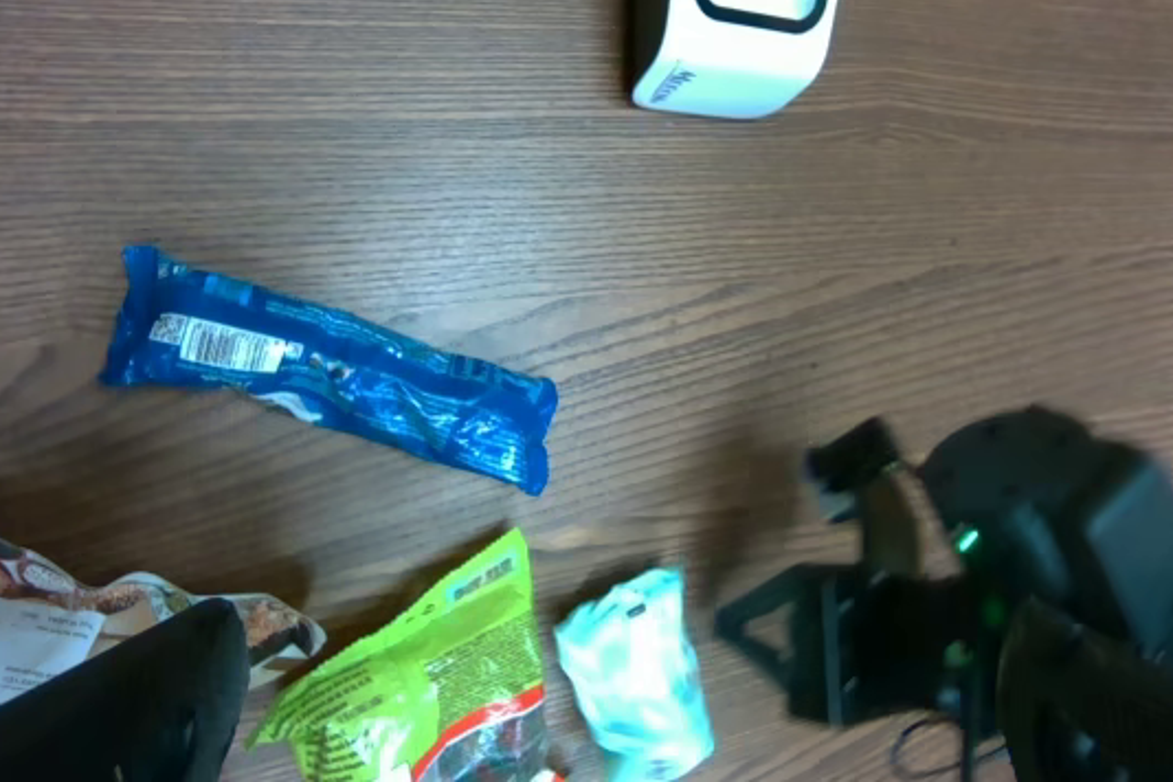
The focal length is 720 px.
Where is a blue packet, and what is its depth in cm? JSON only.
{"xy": [216, 332], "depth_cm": 28.6}
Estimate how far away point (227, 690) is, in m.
0.085
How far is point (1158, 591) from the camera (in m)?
0.216
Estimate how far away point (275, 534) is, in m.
0.328
